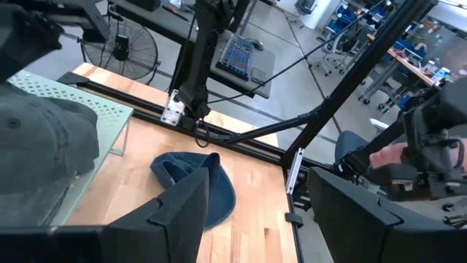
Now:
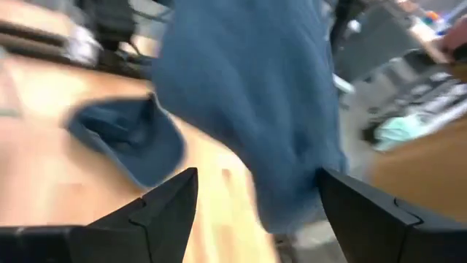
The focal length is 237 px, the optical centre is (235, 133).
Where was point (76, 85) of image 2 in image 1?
[162, 140]
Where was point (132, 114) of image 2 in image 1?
[197, 166]
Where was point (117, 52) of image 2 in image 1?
[197, 122]
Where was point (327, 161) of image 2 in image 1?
moved
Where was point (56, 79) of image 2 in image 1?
[150, 134]
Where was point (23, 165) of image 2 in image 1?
[117, 189]
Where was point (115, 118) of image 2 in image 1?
[185, 167]
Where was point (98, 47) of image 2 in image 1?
[183, 115]
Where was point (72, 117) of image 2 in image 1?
[157, 160]
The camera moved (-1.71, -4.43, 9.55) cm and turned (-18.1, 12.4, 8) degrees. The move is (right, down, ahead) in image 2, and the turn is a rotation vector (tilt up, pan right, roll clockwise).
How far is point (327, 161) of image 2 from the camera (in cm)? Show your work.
Match in image 1: it moved, so can't triangulate
Estimated depth: about 11.0 cm
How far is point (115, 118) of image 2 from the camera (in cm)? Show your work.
Match in image 1: (185, 167)
Lens distortion: small
With the camera's turn undone = (185, 167) rotated by (18.1, -12.4, -8) degrees = (128, 102)
Disparity in y = 102 - 118 = -16 px
Pixels from centre = 102 - 133 = -31 px
Depth = (focal length * move down - pixels from centre * move ahead) / disparity = (237 * (-4.43) - (-31) * 9.55) / (-16) = (-1049.91 - (-296.05)) / (-16) = -753.86 / (-16) = 47.1 cm
